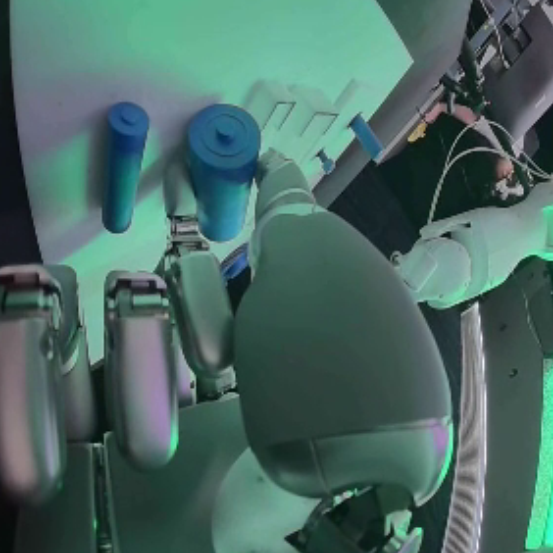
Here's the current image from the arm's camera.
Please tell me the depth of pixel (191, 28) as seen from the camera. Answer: Around 6.9 centimetres.
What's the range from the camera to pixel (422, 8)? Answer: Somewhere near 18.0 centimetres.
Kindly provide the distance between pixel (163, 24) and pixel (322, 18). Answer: Best guess: 8.9 centimetres.
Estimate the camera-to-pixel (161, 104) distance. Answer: Approximately 8.7 centimetres.
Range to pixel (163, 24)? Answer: Close to 6.1 centimetres.
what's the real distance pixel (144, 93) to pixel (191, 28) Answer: The distance is about 2.5 centimetres.
